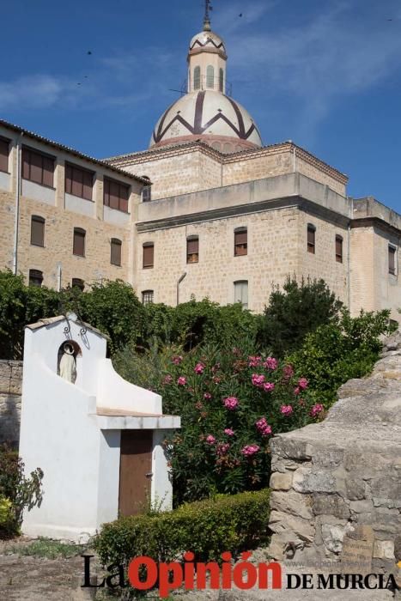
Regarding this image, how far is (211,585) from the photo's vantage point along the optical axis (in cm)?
714

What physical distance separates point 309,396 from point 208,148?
88.7 ft

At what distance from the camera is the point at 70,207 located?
95.8 feet

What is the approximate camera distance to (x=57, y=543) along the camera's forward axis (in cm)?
914

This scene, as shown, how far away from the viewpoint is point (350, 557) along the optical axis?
20.4ft

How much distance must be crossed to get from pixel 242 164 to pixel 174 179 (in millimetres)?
3744

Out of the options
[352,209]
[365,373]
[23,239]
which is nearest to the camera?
[365,373]

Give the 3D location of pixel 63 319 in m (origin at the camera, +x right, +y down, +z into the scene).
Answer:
(-1.99, 0.28, 10.27)

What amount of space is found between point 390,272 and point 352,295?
3176 mm

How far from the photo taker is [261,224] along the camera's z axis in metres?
29.1

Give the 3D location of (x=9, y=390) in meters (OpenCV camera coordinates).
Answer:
(-4.28, 2.00, 15.69)

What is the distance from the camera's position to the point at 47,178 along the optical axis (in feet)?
92.2

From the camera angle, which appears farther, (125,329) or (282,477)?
(125,329)

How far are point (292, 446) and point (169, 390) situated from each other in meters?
4.27

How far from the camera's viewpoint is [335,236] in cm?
3095

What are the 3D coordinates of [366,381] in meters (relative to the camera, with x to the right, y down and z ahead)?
(2.21, 1.08, 9.35)

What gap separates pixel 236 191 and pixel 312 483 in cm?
2418

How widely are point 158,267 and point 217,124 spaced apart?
39.0ft

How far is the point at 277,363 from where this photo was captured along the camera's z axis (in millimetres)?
11070

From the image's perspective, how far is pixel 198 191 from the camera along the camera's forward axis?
32844mm

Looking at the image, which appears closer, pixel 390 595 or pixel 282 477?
pixel 390 595

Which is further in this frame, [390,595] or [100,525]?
[100,525]

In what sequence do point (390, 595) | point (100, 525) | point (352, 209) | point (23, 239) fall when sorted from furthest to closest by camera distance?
point (352, 209)
point (23, 239)
point (100, 525)
point (390, 595)
